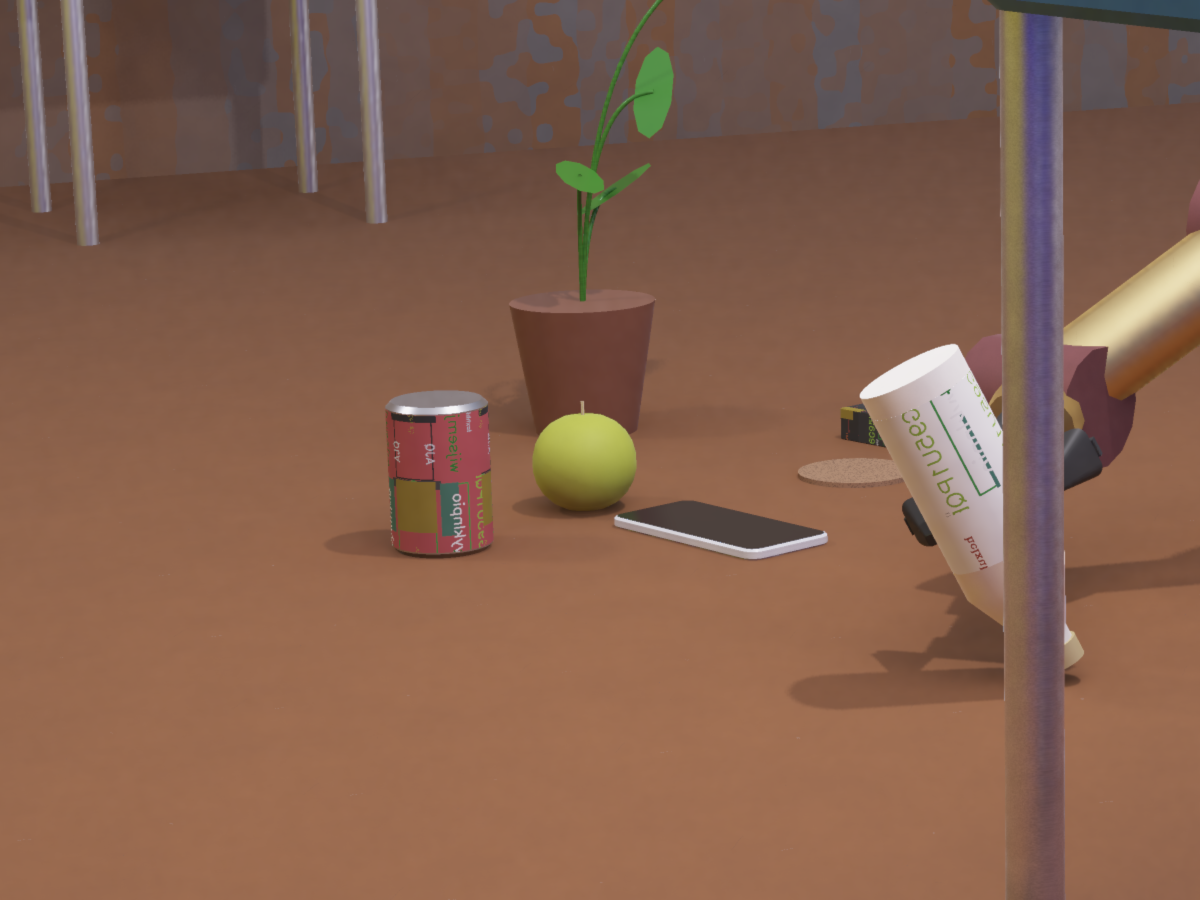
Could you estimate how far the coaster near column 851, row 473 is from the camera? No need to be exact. 241 cm
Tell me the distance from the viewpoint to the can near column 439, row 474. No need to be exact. 219 cm
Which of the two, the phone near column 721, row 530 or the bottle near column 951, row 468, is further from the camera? the phone
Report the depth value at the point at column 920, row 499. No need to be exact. 181 cm
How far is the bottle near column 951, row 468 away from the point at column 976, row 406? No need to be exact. 4 cm
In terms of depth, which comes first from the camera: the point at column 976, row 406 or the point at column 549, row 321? the point at column 976, row 406
